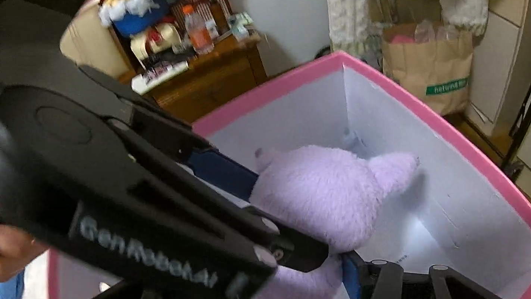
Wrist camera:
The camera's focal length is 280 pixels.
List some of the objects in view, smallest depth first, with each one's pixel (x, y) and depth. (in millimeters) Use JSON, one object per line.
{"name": "clear plastic bag", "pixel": [449, 32], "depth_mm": 676}
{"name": "clear plastic bag", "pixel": [424, 31], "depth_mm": 724}
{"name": "brown paper bag", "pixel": [437, 73], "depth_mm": 732}
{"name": "orange plastic bottle", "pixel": [200, 38], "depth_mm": 752}
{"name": "wooden cabinet", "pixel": [211, 80], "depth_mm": 828}

